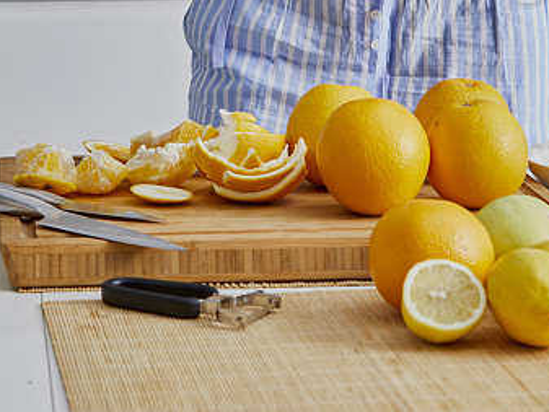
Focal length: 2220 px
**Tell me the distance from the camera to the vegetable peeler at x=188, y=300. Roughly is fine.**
Around 1.5 metres.

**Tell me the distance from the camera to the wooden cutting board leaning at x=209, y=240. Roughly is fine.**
Around 1.6 metres.

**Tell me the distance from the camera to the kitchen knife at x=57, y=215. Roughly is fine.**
Around 1.6 metres.

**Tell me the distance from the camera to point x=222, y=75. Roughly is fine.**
Around 2.1 metres.

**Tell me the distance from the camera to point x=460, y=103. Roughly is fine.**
Around 1.7 metres.

